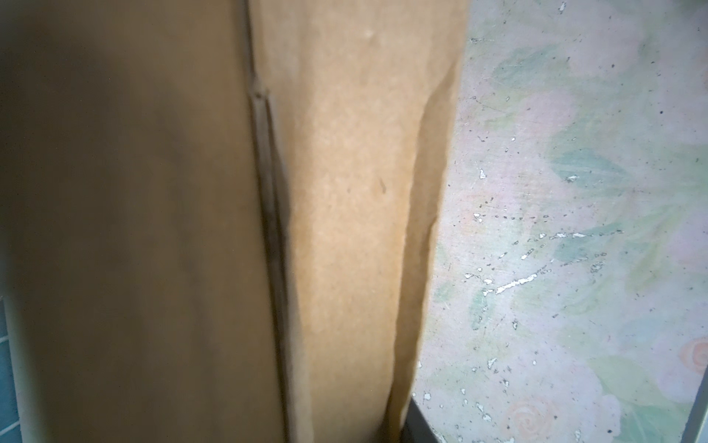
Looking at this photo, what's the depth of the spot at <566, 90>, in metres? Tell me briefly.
The distance between the lens and the spot at <566, 90> is 0.182 m.
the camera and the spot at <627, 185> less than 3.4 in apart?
Nope
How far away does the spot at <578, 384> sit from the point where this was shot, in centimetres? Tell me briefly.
Measured from the camera, the spot at <578, 384> is 20.8 cm away.
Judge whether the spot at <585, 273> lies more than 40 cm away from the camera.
Nope
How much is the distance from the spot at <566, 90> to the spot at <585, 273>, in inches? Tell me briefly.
Taking depth into account, the spot at <566, 90> and the spot at <585, 273> are 5.1 in apart.
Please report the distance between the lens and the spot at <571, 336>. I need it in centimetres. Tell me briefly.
The z-distance from the camera to the spot at <571, 336> is 20.4 cm.
